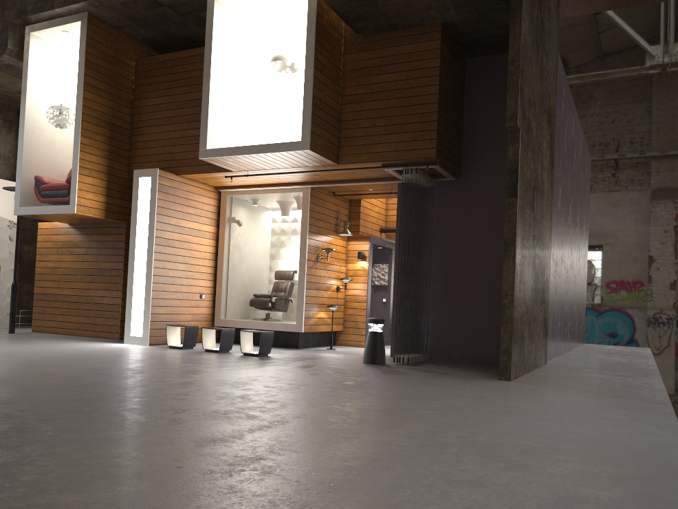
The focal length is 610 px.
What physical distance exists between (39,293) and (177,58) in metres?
5.52

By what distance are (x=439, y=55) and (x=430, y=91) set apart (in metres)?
0.53

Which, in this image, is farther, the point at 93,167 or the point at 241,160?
the point at 93,167

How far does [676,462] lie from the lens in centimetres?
366

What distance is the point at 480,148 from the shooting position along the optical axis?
33.2 ft

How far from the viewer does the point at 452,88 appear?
31.9 feet

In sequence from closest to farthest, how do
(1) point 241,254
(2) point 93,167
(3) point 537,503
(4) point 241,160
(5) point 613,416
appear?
(3) point 537,503, (5) point 613,416, (4) point 241,160, (2) point 93,167, (1) point 241,254

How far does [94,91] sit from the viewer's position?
10.9 meters

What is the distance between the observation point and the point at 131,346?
401 inches

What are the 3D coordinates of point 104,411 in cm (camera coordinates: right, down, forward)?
(-172, 116, 443)

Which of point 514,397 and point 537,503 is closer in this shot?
point 537,503

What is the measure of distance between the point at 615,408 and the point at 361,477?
375cm

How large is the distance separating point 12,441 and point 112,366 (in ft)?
12.9

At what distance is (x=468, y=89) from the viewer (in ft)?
33.8

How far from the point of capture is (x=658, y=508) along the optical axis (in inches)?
108

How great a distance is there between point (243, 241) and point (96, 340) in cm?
346

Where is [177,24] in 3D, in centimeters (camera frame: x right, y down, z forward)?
(-289, -412, 1116)

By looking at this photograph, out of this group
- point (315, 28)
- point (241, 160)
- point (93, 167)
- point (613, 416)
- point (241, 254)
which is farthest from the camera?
point (241, 254)

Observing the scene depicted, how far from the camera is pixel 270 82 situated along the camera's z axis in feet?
37.2

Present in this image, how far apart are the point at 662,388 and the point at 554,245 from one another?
438cm

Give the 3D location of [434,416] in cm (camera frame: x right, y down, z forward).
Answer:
(77, 131, 486)

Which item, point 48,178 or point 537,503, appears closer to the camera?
point 537,503

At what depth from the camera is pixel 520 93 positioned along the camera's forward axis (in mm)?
7832
